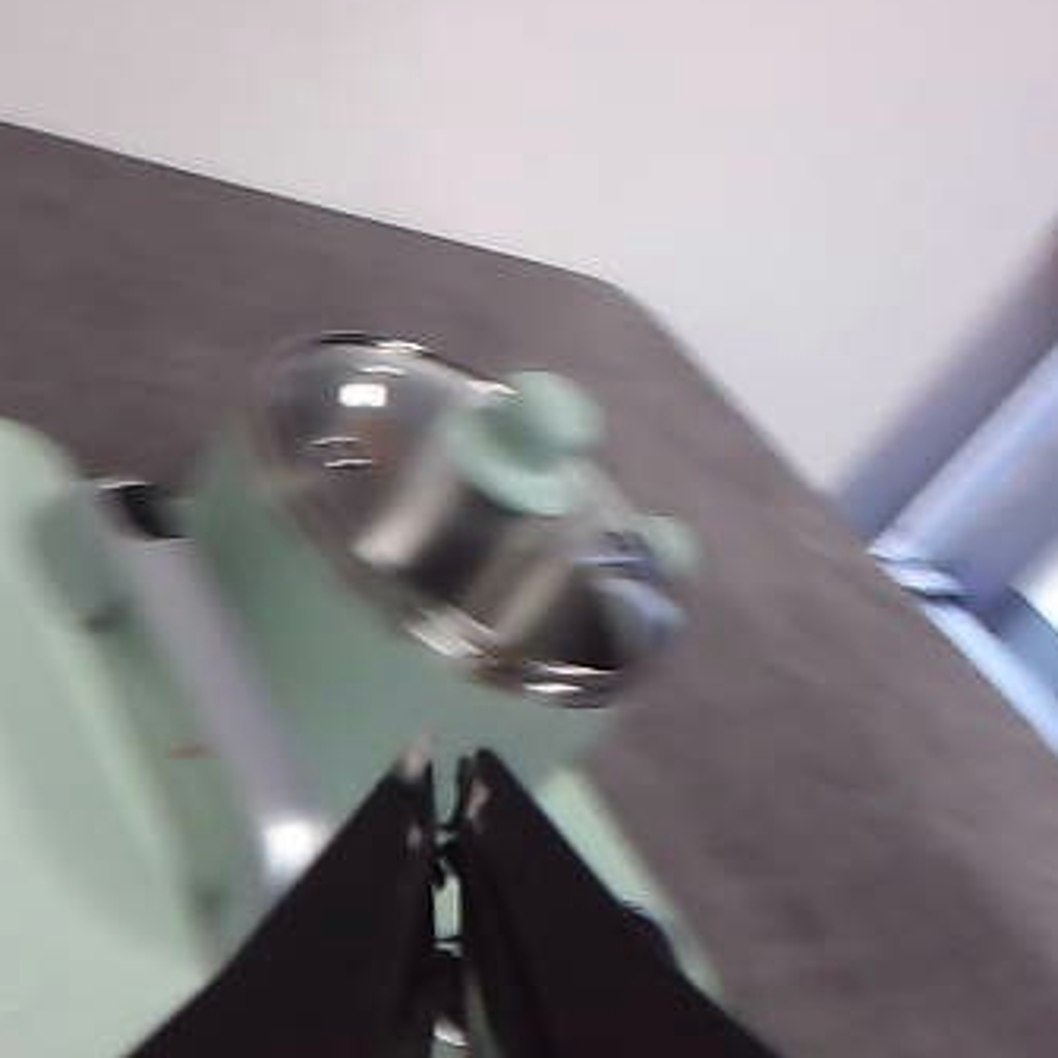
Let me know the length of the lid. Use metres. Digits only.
0.150
